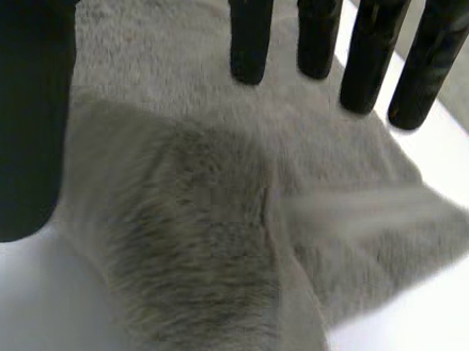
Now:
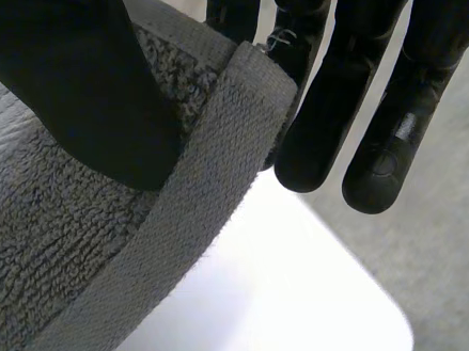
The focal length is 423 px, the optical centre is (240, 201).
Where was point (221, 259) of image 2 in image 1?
out of view
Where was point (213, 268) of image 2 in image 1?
out of view
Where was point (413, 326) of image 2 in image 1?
out of view
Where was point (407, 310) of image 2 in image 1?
out of view
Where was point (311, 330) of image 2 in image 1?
out of view
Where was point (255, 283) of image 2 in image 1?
out of view
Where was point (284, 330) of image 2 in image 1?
out of view
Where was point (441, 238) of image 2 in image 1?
out of view
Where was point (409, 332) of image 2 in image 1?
out of view
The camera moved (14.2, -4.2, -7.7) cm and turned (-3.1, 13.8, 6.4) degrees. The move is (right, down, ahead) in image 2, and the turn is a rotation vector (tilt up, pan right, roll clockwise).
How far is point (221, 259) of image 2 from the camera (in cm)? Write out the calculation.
Match in image 1: out of view, so can't triangulate
Depth by eye ≈ 48.8 cm
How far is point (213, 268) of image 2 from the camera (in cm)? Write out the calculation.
Match in image 1: out of view, so can't triangulate
Depth by eye ≈ 47.2 cm
